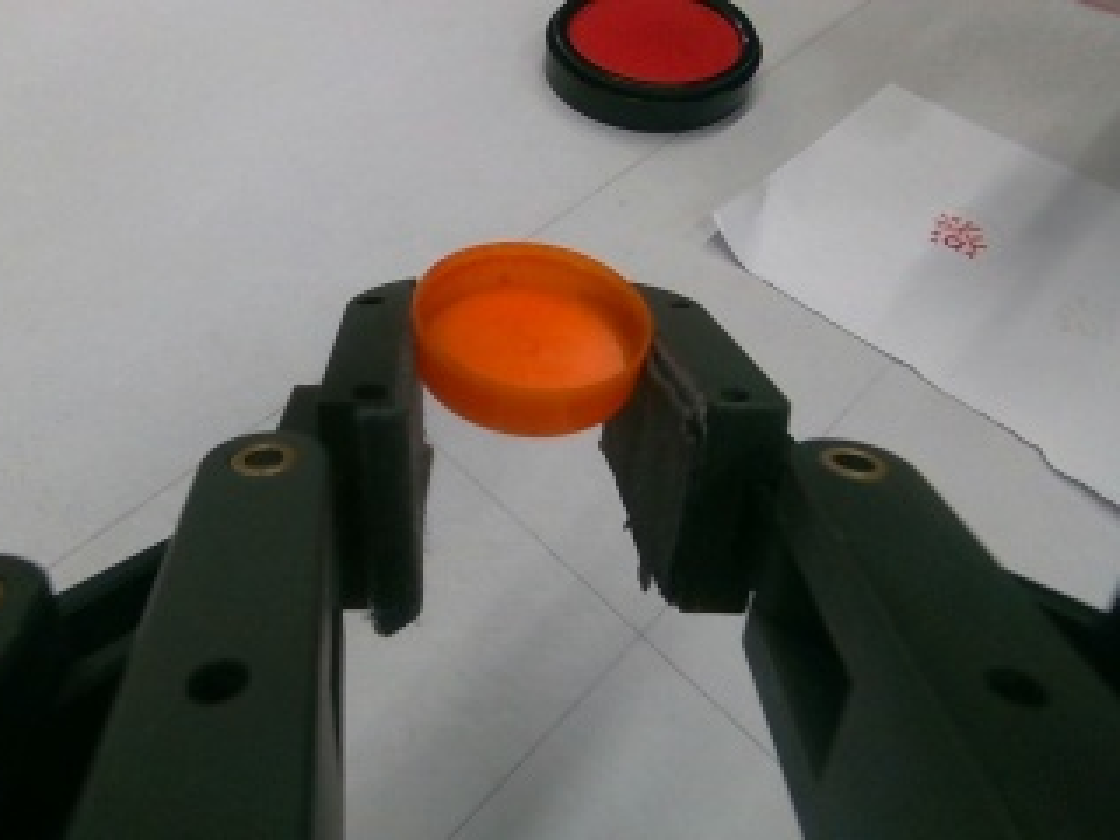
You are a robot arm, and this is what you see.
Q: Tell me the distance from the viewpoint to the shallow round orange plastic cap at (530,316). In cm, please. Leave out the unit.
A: 8.1
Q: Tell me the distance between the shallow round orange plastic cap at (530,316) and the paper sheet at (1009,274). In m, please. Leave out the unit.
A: 0.188
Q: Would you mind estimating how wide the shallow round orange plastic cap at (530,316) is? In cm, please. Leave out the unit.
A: 2.4
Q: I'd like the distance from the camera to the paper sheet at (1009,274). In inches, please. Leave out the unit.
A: 8.0
